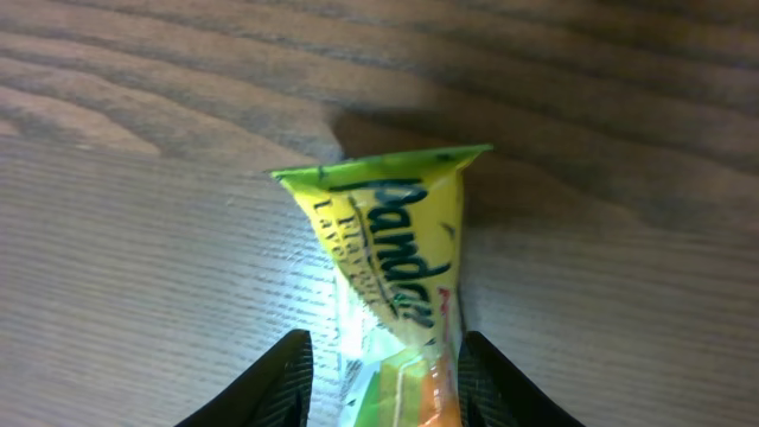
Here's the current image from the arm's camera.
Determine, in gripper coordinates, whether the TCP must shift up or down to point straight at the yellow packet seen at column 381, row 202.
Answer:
up
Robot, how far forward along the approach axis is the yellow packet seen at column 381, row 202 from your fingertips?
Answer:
0.9 centimetres
